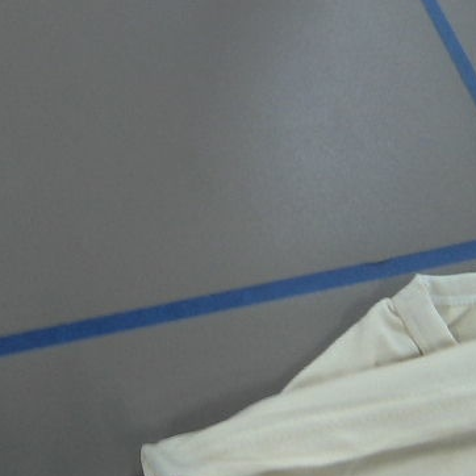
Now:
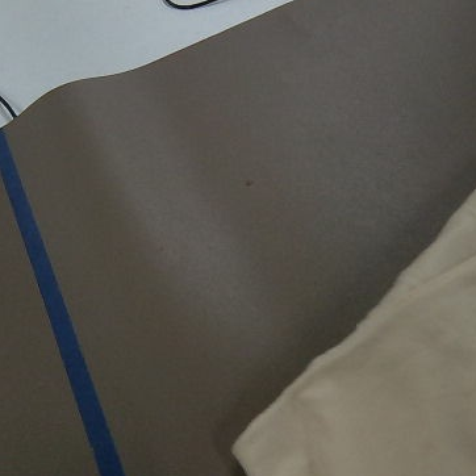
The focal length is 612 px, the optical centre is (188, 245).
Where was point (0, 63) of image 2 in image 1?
out of view
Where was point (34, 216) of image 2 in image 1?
out of view
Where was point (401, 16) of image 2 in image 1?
out of view
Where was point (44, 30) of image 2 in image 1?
out of view
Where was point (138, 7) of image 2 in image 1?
out of view
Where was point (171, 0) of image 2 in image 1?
out of view
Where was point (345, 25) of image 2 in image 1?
out of view
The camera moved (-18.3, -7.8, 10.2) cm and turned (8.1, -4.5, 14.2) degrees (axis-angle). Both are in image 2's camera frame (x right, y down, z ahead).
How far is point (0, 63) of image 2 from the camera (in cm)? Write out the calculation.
Same point in image 1: out of view, so can't triangulate
Depth ≈ 57.9 cm
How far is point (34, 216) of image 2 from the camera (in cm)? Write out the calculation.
Same point in image 1: out of view, so can't triangulate
Depth ≈ 34.5 cm
